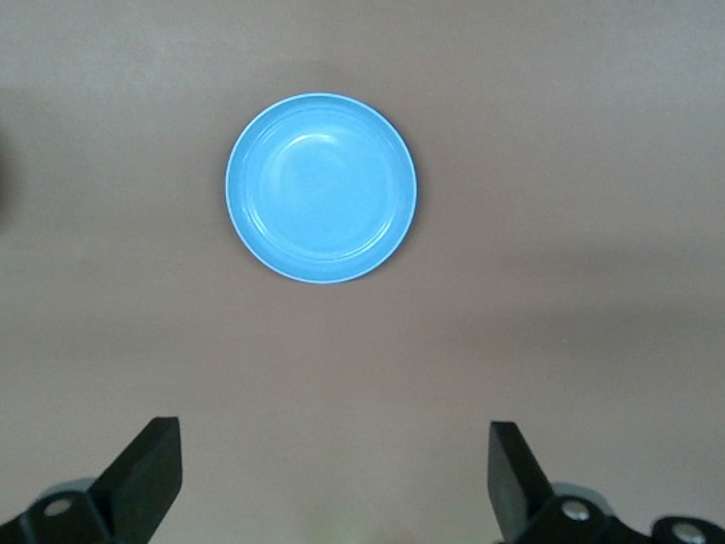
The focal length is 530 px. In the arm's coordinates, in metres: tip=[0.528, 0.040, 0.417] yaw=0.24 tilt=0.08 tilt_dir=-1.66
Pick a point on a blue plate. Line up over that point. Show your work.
Blue plate: at (321, 173)
Spot straight below the gripper: (369, 224)
Gap right in the picture ≈ -0.049 m
Gap up in the picture ≈ 0.055 m
Picture right, in the arm's axes = (cos(yaw), sin(yaw)) = (cos(0.24), sin(0.24)) = (0.971, 0.238)
Picture up, in the arm's axes = (-sin(yaw), cos(yaw)) = (-0.238, 0.971)
Move = gap right * picture right + gap up * picture up = -0.049 * (0.971, 0.238) + 0.055 * (-0.238, 0.971) = (-0.061, 0.042) m
Target = tip + move = (0.528, 0.040) + (-0.061, 0.042) = (0.467, 0.082) m
Length of the move = sqrt((-0.061)^2 + 0.042^2) = 0.074 m
Already lined up (within 0.02 m)? 0.074 >= 0.02, so no
